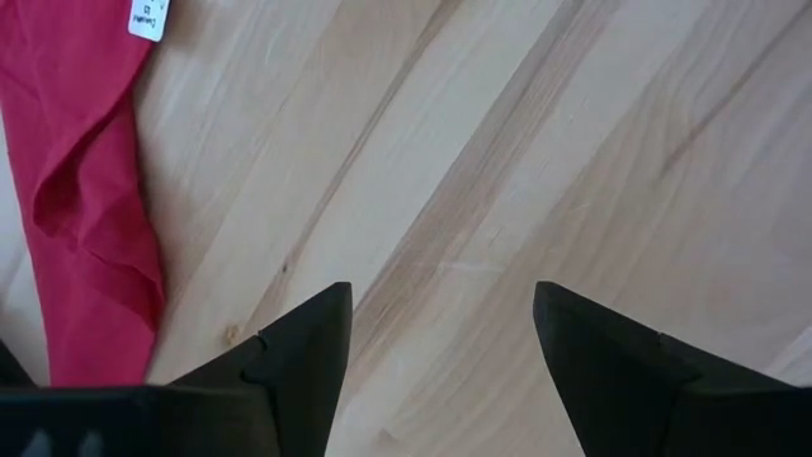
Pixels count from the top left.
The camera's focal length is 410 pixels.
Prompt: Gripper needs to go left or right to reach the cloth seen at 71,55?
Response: left

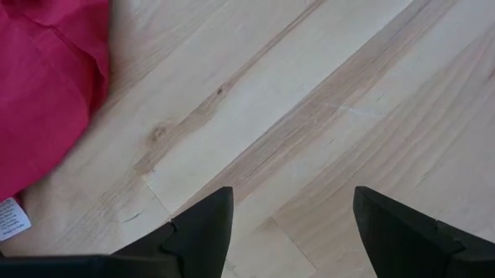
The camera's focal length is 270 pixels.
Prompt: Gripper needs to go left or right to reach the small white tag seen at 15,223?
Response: left

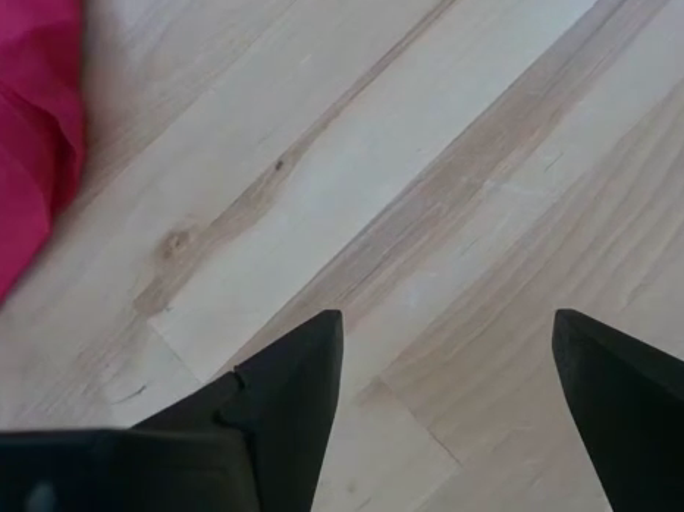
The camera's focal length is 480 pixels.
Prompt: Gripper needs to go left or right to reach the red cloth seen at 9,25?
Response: left

